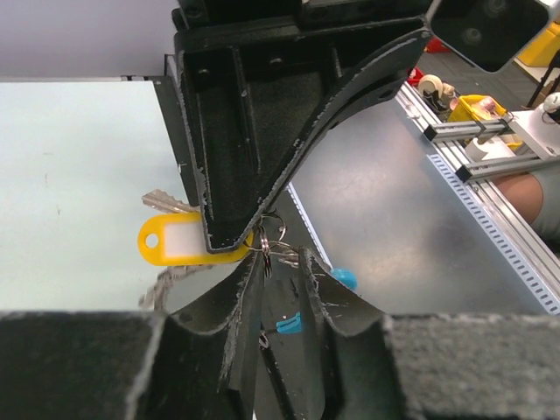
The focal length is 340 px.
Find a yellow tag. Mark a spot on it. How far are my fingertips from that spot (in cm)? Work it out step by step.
Where the fingertips would meet: pixel (278, 253), depth ≈ 14.9 cm
Yellow tag: pixel (178, 232), depth ≈ 14.5 cm
Forward = object depth - fingertip depth = 14.5 - 14.9 = -0.4 cm
Right of the fingertips ≈ -4.3 cm
Down from the fingertips ≈ -0.9 cm
Distance = √(forward² + right² + down²) = √((-0.4)² + (-4.3)² + (-0.9)²) = 4.4 cm
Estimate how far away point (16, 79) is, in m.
0.586
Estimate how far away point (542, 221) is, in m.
0.753
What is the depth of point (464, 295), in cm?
52.7
